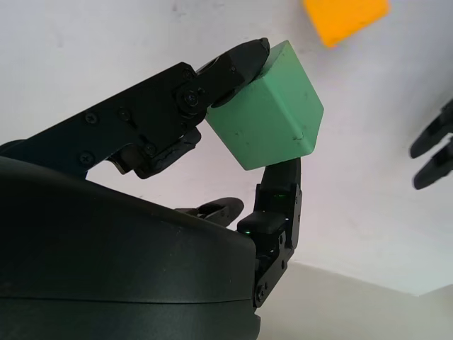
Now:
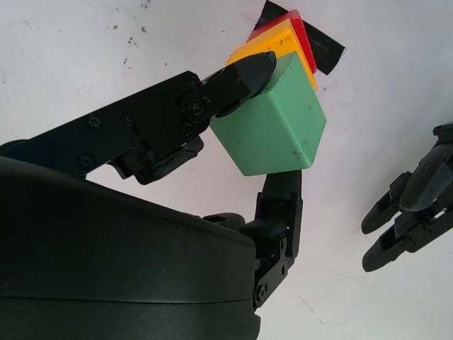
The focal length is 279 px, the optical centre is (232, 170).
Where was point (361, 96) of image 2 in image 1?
[421, 15]
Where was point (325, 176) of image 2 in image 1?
[376, 103]
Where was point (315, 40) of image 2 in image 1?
out of view
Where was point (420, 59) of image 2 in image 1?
out of view
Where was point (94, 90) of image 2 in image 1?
[149, 43]
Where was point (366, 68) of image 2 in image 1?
out of view
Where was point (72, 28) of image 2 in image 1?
out of view
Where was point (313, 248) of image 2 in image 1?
[359, 174]
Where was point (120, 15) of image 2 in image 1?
out of view
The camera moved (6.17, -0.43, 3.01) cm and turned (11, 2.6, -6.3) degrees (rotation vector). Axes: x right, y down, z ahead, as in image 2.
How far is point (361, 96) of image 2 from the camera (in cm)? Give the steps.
In image 1: (421, 15)
Lens distortion: small
With the camera's turn undone = (421, 15) rotated by (-11, -2.6, 6.3) degrees = (402, 100)
Parallax in x = 402 - 361 = 41 px
Pixels from centre = 402 - 232 = 170 px
Depth = (focal length * move right - pixels from centre * move ahead) / parallax = (279 * 6.17 - 170 * 3.01) / 41 = (1721.43 - 511.7) / 41 = 1209.73 / 41 = 29.5 cm
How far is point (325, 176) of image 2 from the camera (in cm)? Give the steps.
In image 1: (376, 103)
Lens distortion: small
With the camera's turn undone = (376, 103) rotated by (-11, -2.6, 6.3) degrees = (361, 173)
Parallax in x = 361 - 325 = 36 px
Pixels from centre = 361 - 232 = 129 px
Depth = (focal length * move right - pixels from centre * move ahead) / parallax = (279 * 6.17 - 129 * 3.01) / 36 = (1721.43 - 388.29) / 36 = 1333.14 / 36 = 37.0 cm
